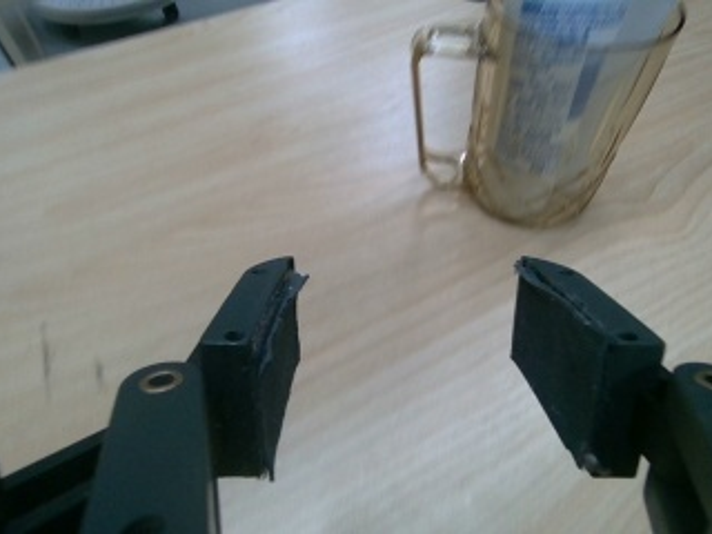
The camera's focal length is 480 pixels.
camera range to the spot at pixel (339, 314) (m) ... 0.22
the spot at pixel (406, 41) depth (from camera) (m) ... 0.38
the spot at pixel (633, 452) or the spot at pixel (392, 259) nearer camera ... spot at pixel (633, 452)
the spot at pixel (161, 299) camera depth (m) ... 0.23
